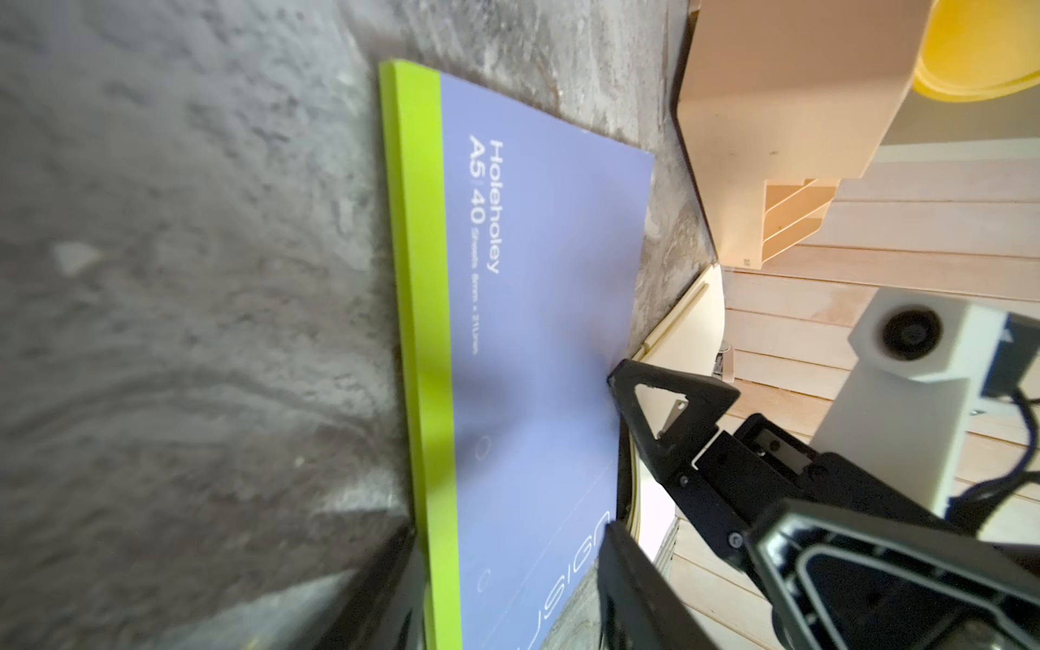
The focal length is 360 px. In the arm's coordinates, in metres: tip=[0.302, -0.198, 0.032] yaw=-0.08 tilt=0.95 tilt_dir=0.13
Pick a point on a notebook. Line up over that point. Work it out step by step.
Notebook: at (534, 337)
Spot straight below the gripper: (459, 507)
Offset right in the image ~ 0.037 m
Offset up in the image ~ 0.038 m
Image right, in the arm's axes = (cos(yaw), sin(yaw)) = (cos(-0.08), sin(-0.08)) = (0.997, -0.080)
Image up, in the arm's axes = (-sin(yaw), cos(yaw)) = (0.080, 0.997)
Move = offset right * image right + offset up * image up = 0.037 * (0.997, -0.080) + 0.038 * (0.080, 0.997) = (0.040, 0.035) m
Goal = tip + move = (0.302, -0.198) + (0.040, 0.035) = (0.342, -0.163) m
Distance to move = sqrt(0.040**2 + 0.035**2) = 0.053 m
Already lined up (within 0.02 m)? 0.053 >= 0.02, so no
